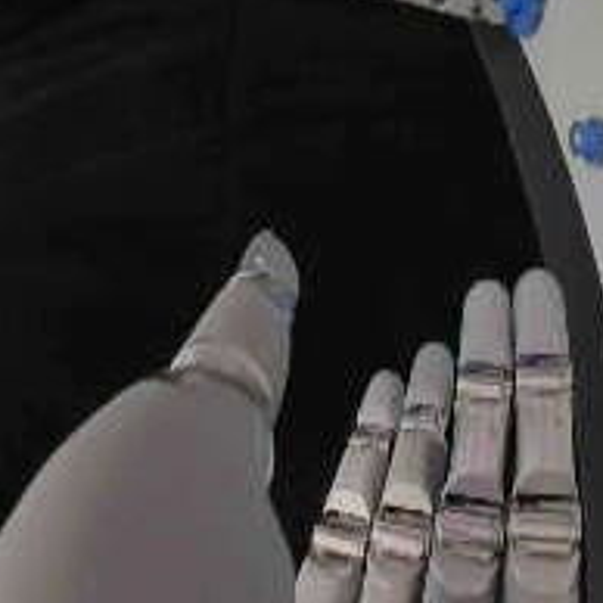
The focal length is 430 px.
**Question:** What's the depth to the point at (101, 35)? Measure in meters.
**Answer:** 1.153 m

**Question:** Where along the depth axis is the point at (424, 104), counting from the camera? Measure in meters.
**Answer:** 0.877 m

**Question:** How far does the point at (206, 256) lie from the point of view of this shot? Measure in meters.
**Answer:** 0.772 m

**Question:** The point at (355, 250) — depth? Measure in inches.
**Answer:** 29.3 in

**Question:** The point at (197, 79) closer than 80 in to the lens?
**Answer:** Yes

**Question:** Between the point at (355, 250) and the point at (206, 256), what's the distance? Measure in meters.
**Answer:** 0.268 m

